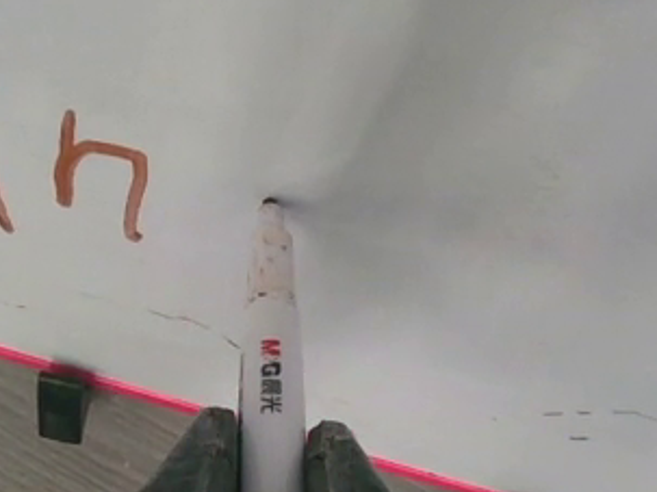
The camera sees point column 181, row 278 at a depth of 8.5 in.
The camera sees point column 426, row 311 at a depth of 8.0 in.
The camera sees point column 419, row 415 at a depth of 9.6 in.
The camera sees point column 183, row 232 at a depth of 7.8 in.
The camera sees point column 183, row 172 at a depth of 7.1 in.
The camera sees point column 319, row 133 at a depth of 6.4 in.
